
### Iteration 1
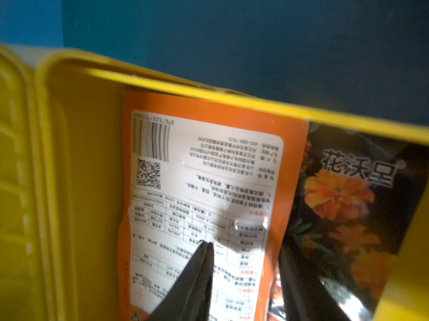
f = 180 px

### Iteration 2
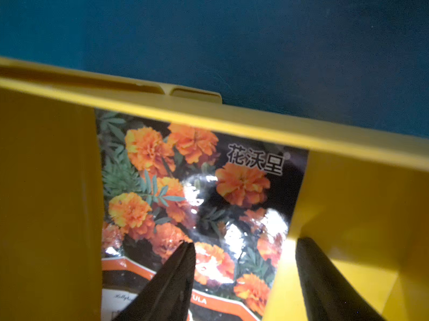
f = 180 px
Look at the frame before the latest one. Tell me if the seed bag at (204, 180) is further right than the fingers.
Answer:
no

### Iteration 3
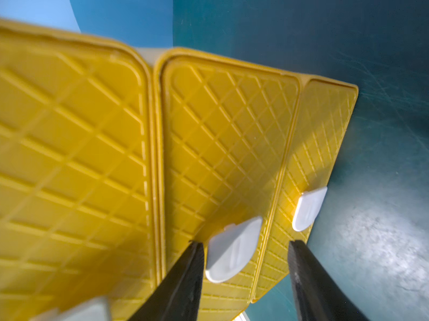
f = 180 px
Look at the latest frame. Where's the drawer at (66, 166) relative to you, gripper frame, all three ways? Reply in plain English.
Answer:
6 centimeters to the left, 6 centimeters up and 2 centimeters back, relative to the hand.

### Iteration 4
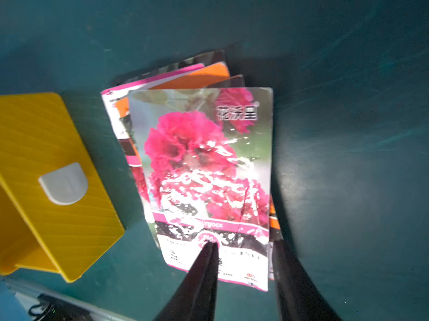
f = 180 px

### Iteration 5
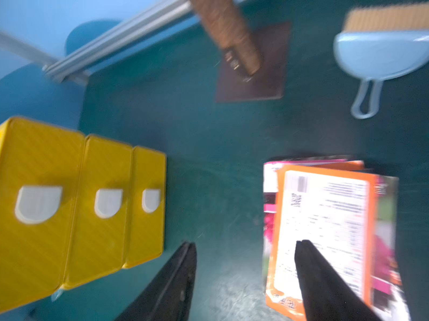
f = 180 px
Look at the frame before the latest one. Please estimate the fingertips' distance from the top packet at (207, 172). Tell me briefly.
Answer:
Looks like 7 centimeters.
